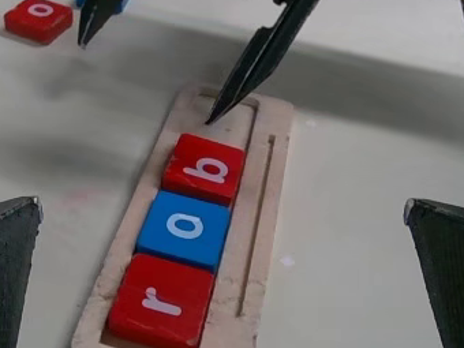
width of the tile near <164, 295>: 3.1 cm
